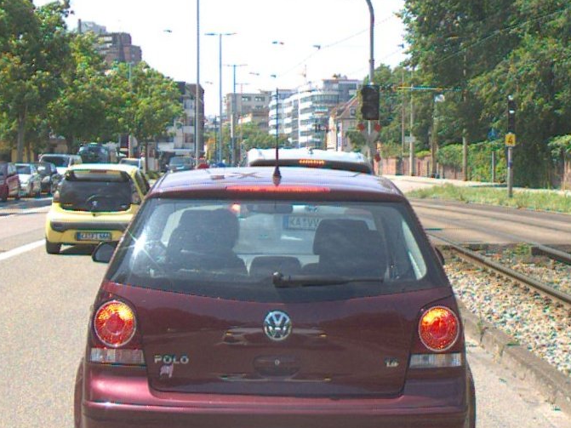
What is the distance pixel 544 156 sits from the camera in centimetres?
6968

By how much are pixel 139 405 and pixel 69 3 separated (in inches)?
2714

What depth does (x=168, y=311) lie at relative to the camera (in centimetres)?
520

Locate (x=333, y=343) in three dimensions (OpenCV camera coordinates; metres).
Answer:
(0.18, 0.46, 5.16)

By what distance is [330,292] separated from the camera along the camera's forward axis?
5232 millimetres

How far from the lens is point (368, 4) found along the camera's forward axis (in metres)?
29.8

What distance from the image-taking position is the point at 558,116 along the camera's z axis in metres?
71.0

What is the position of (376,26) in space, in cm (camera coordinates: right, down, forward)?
(200, -393, 3011)

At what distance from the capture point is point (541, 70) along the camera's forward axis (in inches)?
2663

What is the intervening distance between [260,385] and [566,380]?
186 inches

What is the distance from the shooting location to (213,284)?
5300 millimetres

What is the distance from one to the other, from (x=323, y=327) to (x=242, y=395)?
39cm

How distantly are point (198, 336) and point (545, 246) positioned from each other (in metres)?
19.1

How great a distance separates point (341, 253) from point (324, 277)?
82 centimetres

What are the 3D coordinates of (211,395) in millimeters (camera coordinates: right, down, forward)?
(-274, 638, 5116)

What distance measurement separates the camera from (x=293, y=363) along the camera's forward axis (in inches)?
204

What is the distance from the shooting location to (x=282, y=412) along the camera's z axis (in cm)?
513

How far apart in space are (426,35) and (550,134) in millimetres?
9198

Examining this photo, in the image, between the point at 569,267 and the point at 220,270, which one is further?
the point at 569,267
